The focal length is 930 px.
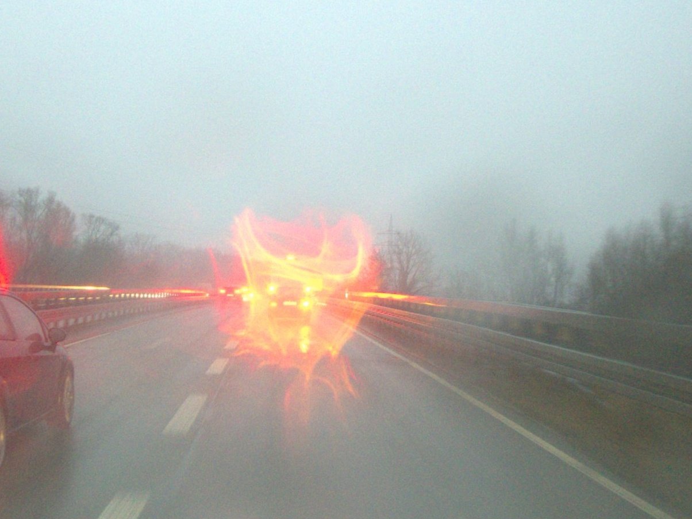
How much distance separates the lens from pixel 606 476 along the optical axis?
7890 mm

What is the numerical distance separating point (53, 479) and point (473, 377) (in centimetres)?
900

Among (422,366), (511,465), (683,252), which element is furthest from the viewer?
(422,366)

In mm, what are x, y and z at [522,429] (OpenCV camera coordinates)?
(1955, 1798, 10407)

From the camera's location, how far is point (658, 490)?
731 cm

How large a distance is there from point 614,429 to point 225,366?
852 cm

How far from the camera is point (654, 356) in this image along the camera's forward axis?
10059 mm

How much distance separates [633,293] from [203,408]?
8.46 meters

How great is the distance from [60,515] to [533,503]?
131 inches

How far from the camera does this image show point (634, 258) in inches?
633

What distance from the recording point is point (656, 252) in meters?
15.8

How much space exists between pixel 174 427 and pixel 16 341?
232 centimetres

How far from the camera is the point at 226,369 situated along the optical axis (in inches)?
630

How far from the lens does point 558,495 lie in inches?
275

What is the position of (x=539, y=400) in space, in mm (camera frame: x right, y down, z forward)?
(2457, 1707, 11919)

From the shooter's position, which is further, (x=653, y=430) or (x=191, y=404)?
(x=191, y=404)

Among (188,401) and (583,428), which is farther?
(188,401)

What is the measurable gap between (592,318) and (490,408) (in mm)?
1734

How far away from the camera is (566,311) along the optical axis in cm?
1258

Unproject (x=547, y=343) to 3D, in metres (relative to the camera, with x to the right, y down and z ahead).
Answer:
(2.98, 1.19, 13.92)

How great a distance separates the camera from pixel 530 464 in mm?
8066

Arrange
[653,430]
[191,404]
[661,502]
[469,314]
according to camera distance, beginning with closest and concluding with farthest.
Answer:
[661,502] → [653,430] → [191,404] → [469,314]

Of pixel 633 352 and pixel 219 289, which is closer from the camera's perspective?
pixel 633 352
